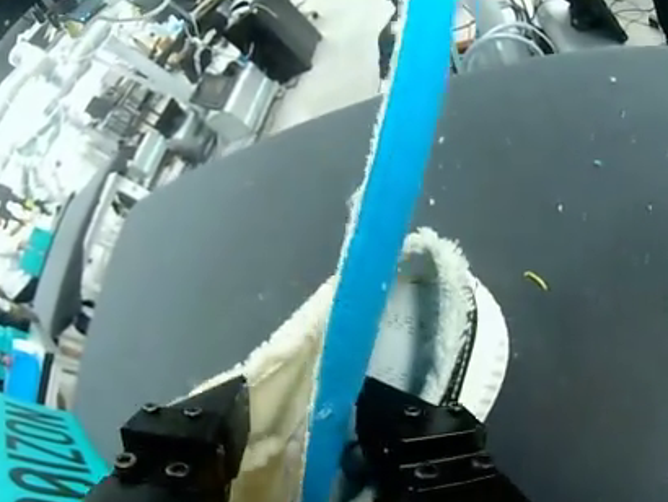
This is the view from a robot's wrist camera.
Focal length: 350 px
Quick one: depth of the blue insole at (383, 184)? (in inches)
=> Approx. 2.7 inches.
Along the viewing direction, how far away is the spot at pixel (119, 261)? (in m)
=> Approx. 0.471 metres.
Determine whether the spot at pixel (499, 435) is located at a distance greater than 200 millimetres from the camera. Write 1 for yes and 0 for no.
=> 0
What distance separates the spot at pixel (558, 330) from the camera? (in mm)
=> Approx. 121 millimetres.
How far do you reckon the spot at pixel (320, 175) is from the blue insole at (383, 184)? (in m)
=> Approx. 0.190 metres.
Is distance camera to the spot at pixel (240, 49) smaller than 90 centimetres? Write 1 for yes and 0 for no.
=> 0
